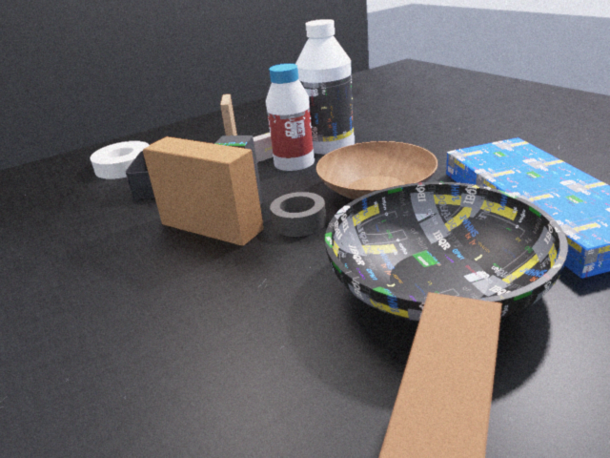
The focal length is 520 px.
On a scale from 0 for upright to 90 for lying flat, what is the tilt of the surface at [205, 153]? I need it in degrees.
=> 90°
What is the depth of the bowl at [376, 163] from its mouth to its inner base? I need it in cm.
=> 2.7 cm
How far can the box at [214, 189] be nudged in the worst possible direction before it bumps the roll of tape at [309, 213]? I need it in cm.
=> 0.9 cm
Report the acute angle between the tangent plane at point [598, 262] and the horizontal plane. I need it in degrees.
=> 90°
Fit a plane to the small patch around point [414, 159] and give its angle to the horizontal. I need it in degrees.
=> 47°
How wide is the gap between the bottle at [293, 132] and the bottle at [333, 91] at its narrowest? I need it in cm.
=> 1.0 cm
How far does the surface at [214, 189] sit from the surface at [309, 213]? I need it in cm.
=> 8.3 cm
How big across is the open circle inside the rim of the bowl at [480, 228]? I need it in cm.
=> 15.2 cm
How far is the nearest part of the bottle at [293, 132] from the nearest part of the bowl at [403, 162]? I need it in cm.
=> 4.3 cm
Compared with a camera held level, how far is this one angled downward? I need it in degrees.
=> 30°
